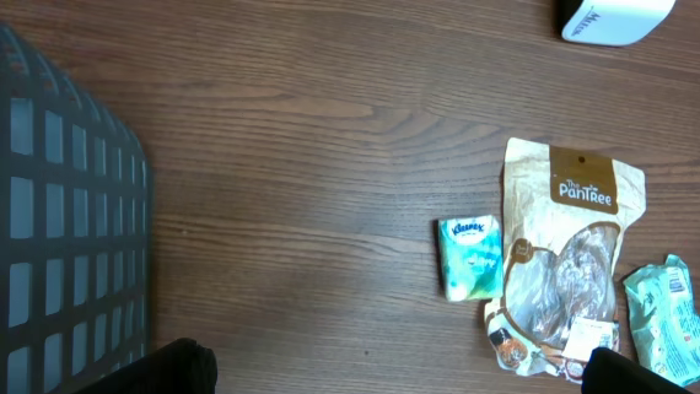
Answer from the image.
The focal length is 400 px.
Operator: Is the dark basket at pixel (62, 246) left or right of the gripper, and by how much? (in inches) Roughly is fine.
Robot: Left: 7in.
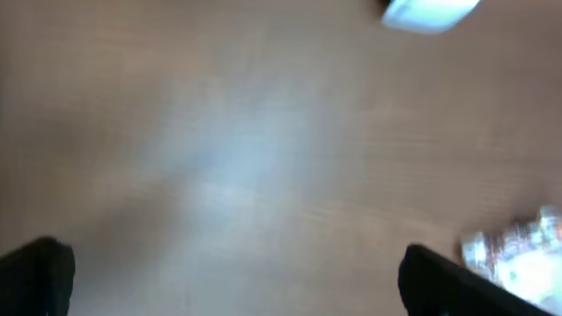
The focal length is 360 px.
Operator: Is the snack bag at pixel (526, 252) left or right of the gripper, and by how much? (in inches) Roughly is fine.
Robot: Right: 12in.
